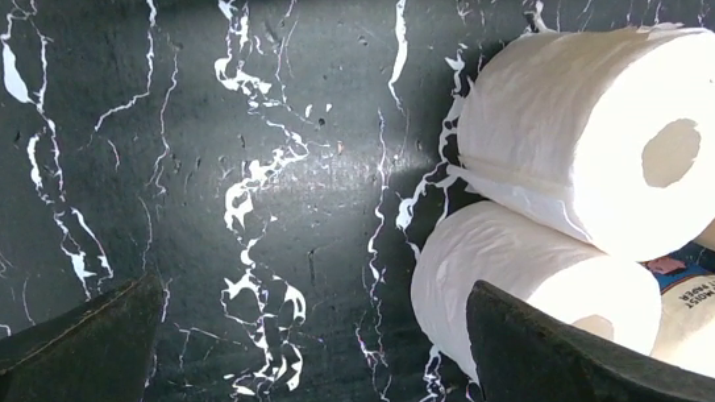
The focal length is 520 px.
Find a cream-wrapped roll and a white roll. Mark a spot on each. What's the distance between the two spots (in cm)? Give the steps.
Cream-wrapped roll: at (597, 291), depth ~ 25.8 cm
White roll: at (609, 136), depth ~ 22.7 cm
Offset across the image ~ 7.4 cm
Depth offset = 25.8 - 22.7 = 3.1 cm
Straight-line distance = sqrt(offset across the image**2 + depth offset**2) = sqrt(7.4**2 + 3.1**2) = 8.0 cm
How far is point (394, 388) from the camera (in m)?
0.373
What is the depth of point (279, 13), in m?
0.265
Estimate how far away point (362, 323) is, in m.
0.346
